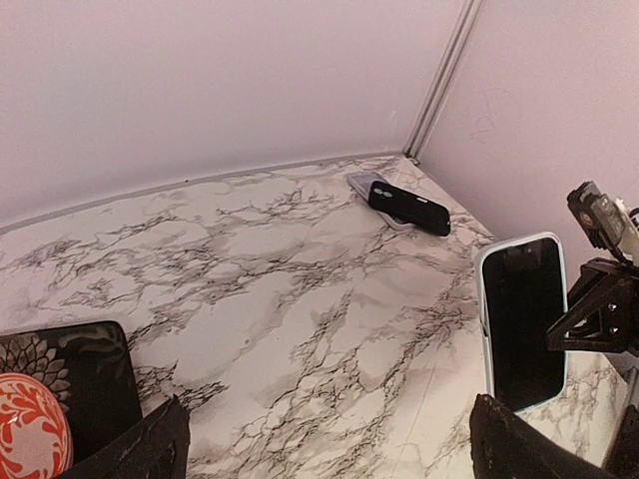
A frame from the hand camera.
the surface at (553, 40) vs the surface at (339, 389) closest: surface at (339, 389)
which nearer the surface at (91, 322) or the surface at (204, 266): surface at (91, 322)
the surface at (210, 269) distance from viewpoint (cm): 39.5
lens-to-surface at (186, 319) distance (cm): 33.9
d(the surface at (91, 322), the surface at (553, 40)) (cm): 83.6
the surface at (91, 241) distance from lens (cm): 37.1
